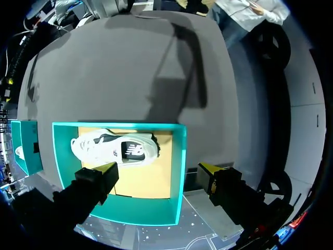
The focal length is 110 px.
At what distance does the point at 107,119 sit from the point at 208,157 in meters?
0.389

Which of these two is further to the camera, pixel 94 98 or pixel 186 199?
pixel 94 98

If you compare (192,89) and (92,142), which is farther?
(192,89)

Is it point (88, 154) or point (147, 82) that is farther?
point (147, 82)

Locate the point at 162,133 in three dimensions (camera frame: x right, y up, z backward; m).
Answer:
(-0.001, -0.027, -0.355)

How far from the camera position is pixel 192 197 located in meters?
0.306

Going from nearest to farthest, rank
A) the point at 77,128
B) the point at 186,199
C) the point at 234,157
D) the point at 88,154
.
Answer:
the point at 88,154 < the point at 186,199 < the point at 77,128 < the point at 234,157

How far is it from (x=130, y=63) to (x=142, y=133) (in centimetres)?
25.6

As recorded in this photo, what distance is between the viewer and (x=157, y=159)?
35.5 centimetres

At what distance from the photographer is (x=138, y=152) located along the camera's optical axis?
0.990ft

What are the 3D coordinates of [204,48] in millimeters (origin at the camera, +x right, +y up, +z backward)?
(180, 332, -369)

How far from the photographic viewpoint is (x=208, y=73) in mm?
371

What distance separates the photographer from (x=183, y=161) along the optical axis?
0.225 metres

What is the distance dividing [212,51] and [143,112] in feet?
1.304

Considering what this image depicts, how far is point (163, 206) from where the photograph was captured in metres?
0.310

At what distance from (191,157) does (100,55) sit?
0.547 meters

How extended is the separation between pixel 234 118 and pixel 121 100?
0.438 meters

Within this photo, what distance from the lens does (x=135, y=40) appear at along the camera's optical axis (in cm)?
34.9

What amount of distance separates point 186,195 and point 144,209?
0.153 metres

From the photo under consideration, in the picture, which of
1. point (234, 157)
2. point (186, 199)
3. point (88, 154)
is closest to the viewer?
point (88, 154)

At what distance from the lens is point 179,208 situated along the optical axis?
22.5 centimetres

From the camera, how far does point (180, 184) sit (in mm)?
227

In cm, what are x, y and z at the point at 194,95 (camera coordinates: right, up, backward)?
(11.1, 10.2, -36.7)
